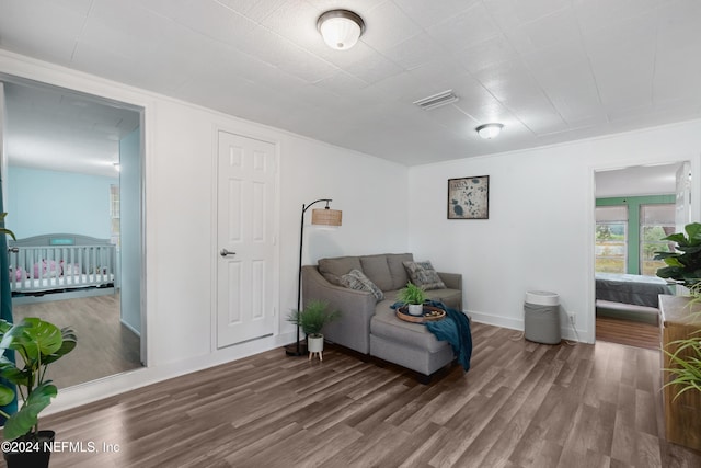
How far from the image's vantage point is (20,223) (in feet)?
20.4

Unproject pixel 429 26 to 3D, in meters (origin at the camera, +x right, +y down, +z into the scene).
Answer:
(0.46, -1.19, 1.81)

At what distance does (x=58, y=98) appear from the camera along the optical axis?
2928mm

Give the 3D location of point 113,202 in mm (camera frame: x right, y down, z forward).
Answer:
(-5526, -740, 7332)

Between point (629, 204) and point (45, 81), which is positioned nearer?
point (45, 81)

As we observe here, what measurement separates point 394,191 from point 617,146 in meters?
2.89

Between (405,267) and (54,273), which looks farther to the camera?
(54,273)

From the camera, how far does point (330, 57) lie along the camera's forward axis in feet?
7.06

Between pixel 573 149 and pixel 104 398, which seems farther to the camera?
pixel 573 149

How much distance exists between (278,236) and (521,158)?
3471mm

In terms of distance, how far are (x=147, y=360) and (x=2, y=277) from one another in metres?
1.16

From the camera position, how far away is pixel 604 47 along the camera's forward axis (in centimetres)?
198

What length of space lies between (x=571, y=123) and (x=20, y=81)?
4788 millimetres

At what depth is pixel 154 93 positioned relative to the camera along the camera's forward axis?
273 centimetres

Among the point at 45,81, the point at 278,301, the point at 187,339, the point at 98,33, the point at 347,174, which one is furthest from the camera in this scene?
the point at 347,174

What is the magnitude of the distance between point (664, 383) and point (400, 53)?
2862mm

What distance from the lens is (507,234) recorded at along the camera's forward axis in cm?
452

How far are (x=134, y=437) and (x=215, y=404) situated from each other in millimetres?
527

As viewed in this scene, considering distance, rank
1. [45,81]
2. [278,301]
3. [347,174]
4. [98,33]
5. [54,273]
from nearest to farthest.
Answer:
1. [98,33]
2. [45,81]
3. [278,301]
4. [347,174]
5. [54,273]

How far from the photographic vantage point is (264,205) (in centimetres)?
354

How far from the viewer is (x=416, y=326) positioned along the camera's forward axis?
2859mm

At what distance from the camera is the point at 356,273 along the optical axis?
374 centimetres

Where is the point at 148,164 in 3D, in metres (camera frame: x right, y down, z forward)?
(-1.75, -0.60, 2.73)
